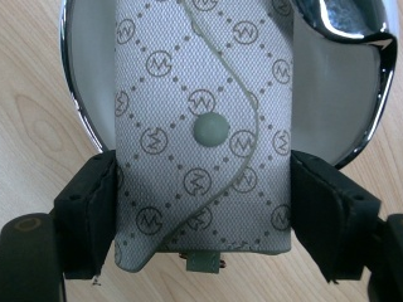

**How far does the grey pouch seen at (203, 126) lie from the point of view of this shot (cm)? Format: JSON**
{"estimate_cm": 8}

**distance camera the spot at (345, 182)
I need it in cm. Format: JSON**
{"estimate_cm": 8}

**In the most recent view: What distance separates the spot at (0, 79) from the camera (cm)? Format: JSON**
{"estimate_cm": 17}

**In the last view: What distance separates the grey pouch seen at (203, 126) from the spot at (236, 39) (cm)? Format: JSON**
{"estimate_cm": 3}

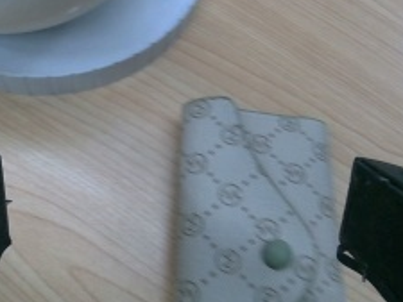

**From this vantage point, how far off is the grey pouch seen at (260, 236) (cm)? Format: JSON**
{"estimate_cm": 15}

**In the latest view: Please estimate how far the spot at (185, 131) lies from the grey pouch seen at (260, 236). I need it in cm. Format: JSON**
{"estimate_cm": 5}

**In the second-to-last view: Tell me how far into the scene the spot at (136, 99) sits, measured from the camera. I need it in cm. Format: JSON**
{"estimate_cm": 8}

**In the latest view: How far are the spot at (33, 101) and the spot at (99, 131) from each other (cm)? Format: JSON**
{"estimate_cm": 3}

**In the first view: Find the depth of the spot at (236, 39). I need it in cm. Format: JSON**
{"estimate_cm": 8}

